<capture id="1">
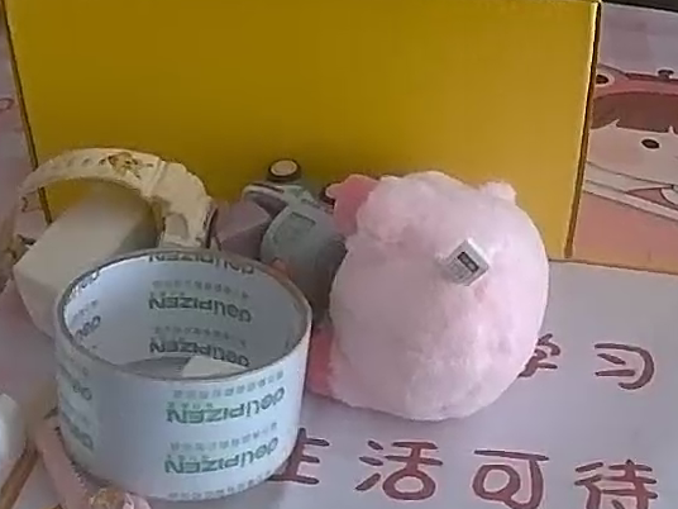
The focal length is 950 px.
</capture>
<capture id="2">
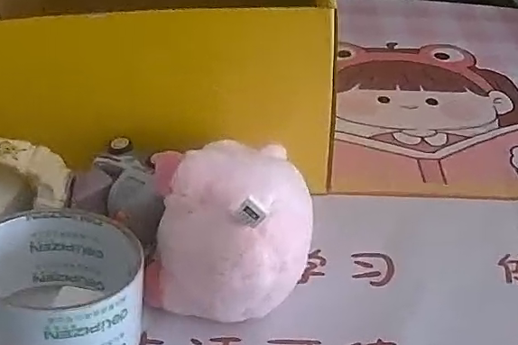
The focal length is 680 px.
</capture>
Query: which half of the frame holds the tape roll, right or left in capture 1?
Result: Left
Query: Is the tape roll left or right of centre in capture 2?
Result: Left
